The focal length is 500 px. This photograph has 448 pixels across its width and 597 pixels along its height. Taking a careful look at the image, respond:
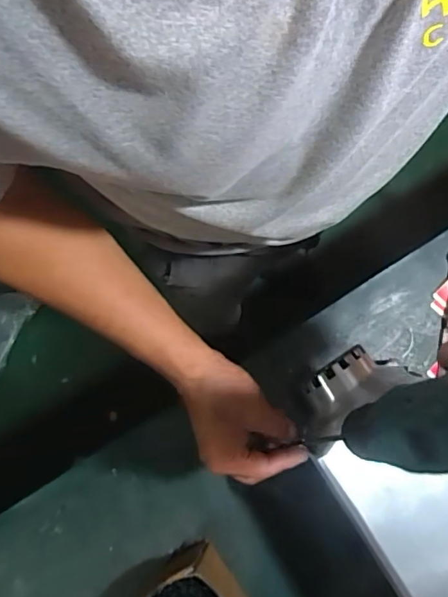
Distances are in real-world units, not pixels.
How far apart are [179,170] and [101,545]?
56.8 centimetres

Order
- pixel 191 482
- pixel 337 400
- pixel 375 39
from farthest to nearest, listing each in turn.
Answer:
pixel 191 482 → pixel 337 400 → pixel 375 39

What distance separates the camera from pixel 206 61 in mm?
193

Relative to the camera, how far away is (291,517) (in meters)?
0.67

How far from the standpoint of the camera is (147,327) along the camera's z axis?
0.44 m

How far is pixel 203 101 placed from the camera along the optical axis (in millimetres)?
212

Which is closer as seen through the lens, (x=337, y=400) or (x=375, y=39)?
(x=375, y=39)

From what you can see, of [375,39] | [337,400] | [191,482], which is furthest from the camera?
[191,482]

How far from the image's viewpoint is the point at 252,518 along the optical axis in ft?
2.19

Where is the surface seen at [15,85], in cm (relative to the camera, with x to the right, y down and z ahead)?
(-8.4, -8.8, 20.5)

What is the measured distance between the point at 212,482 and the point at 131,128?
539 mm

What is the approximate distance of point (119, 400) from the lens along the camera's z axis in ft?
4.71

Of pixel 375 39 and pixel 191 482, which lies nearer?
pixel 375 39

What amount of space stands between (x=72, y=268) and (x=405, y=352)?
1.514ft

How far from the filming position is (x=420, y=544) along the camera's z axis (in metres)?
0.46

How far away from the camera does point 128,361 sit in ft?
4.78

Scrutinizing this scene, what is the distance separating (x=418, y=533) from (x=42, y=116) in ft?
1.50

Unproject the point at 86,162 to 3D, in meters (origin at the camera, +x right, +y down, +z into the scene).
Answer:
(-0.068, -0.071, 0.256)

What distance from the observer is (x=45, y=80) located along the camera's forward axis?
0.663 feet

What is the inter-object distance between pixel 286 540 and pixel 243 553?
5.5 centimetres

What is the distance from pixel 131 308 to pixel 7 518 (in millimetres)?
416

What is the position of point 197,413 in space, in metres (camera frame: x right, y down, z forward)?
(-0.019, 0.096, 0.469)
